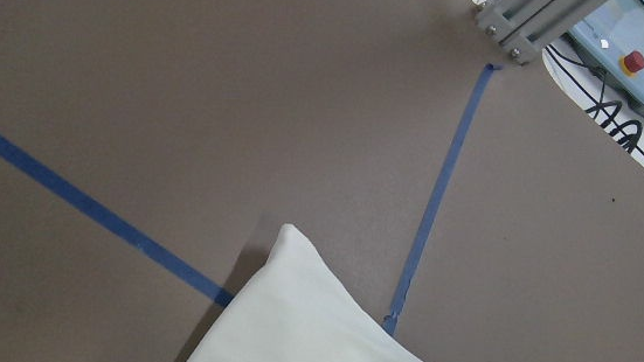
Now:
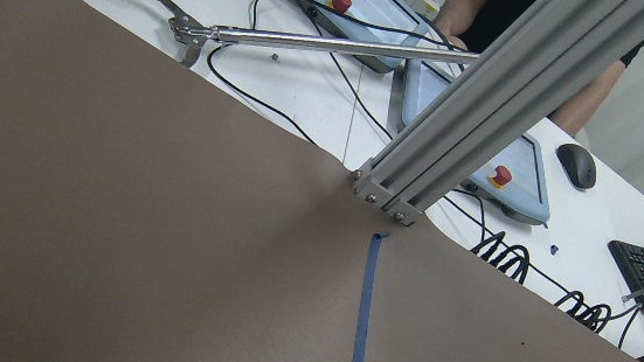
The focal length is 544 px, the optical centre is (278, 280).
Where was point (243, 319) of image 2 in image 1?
[355, 99]
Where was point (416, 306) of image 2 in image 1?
[514, 136]
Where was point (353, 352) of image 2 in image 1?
[446, 153]
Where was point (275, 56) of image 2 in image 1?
out of view
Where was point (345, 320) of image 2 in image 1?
[444, 127]
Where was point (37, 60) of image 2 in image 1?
out of view
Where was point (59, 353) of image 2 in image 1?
[208, 80]
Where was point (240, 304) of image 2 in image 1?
[354, 87]
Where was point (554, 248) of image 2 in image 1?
out of view
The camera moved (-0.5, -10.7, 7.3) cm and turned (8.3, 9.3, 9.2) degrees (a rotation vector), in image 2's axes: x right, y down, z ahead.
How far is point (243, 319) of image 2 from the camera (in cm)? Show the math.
In image 1: (355, 99)
Lens distortion: small
Corrected for the turn = (355, 99) rotated by (-8.3, -9.3, -9.2) degrees = (243, 181)
Disparity in y = 181 − 319 = -138 px
Pixels from centre = 181 − 280 = -99 px
Depth = (focal length × move down − pixels from centre × move ahead) / disparity = (544 × (-10.7) − (-99) × 7.3) / (-138) = (-5820.8 − (-722.7)) / (-138) = -5098.1 / (-138) = 36.9 cm
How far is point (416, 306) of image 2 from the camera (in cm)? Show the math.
In image 1: (514, 136)
Lens distortion: small
Corrected for the turn = (514, 136) rotated by (-8.3, -9.3, -9.2) degrees = (393, 197)
Disparity in y = 197 − 306 = -109 px
Pixels from centre = 197 − 280 = -83 px
Depth = (focal length × move down − pixels from centre × move ahead) / disparity = (544 × (-10.7) − (-83) × 7.3) / (-109) = (-5820.8 − (-605.9)) / (-109) = -5214.9 / (-109) = 47.8 cm
